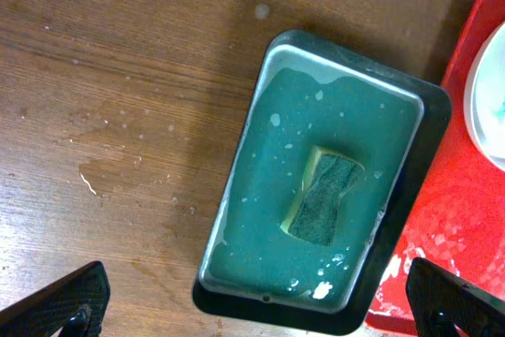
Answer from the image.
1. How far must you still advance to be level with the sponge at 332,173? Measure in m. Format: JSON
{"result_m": 0.198}
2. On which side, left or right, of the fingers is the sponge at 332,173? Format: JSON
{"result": "right"}
